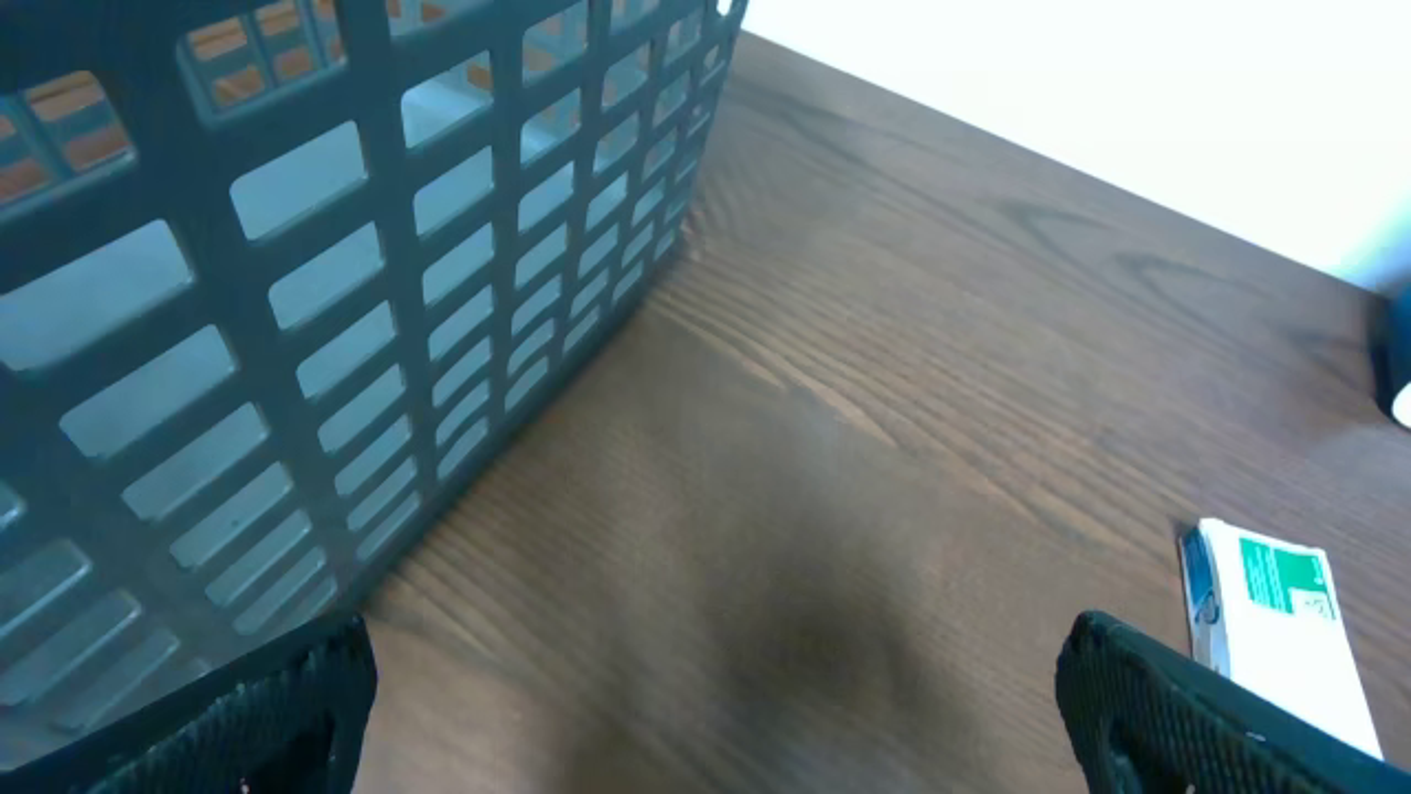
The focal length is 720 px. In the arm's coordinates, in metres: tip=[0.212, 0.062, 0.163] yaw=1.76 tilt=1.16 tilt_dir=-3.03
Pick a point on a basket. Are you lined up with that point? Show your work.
Basket: at (345, 195)
Where the gripper would land if lowered straight down: below the picture
Gap right in the picture ≈ -0.070 m
Gap up in the picture ≈ 0.077 m
Picture right, in the arm's axes = (cos(yaw), sin(yaw)) = (cos(1.76), sin(1.76)) = (-0.188, 0.982)
Picture up, in the arm's axes = (-sin(yaw), cos(yaw)) = (-0.982, -0.188)
Move = gap right × picture right + gap up × picture up = -0.070 × (-0.188, 0.982) + 0.077 × (-0.982, -0.188) = (-0.062, -0.083) m
Target = tip + move = (0.212, 0.062) + (-0.062, -0.083) = (0.150, -0.021) m
Length of the move = √((-0.062)² + (-0.083)²) = 0.104 m
Lined up (within 0.02 m)? 0.104 ≥ 0.02, so no
